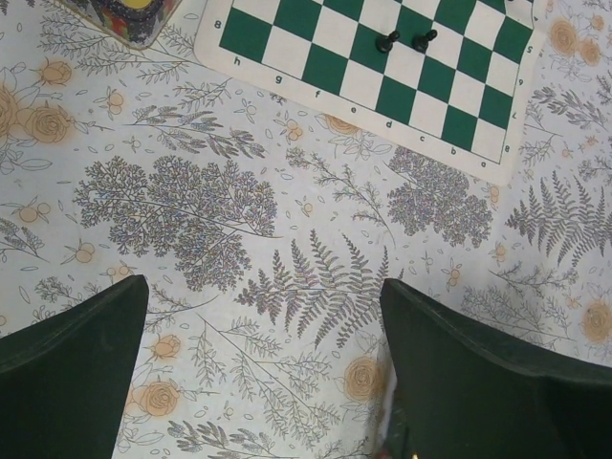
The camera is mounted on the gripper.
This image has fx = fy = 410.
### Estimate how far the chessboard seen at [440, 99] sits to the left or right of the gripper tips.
Right 16.5 centimetres

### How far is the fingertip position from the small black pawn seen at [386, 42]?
31.3 centimetres

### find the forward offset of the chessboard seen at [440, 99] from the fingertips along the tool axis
27.2 centimetres

